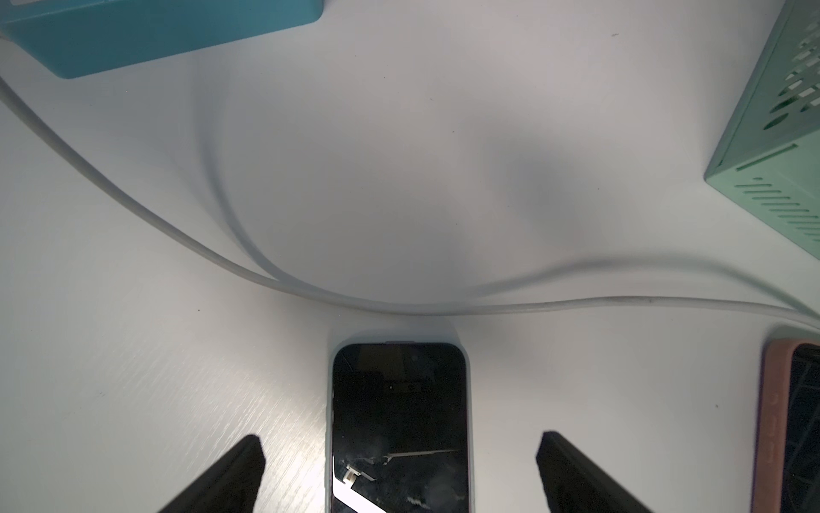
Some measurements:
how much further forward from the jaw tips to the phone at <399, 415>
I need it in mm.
39 millimetres

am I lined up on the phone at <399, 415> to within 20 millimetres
Nope

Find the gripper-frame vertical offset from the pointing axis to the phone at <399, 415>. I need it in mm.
Down by 40 millimetres

